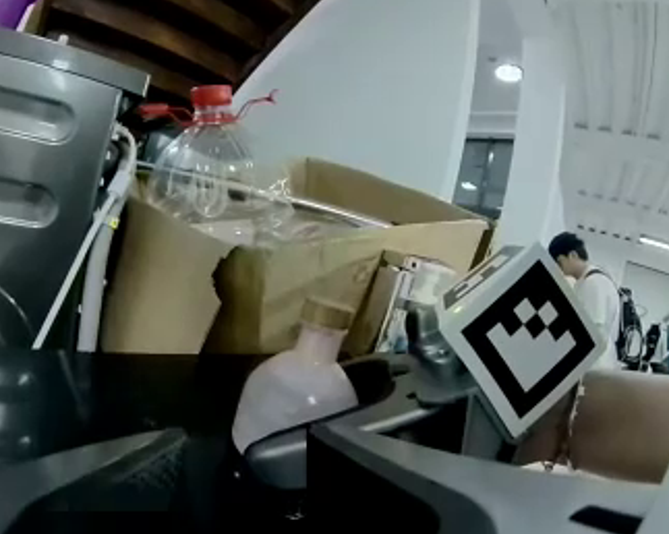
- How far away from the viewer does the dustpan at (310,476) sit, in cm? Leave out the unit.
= not in this picture
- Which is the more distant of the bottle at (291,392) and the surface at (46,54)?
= surface at (46,54)
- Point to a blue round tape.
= not in view
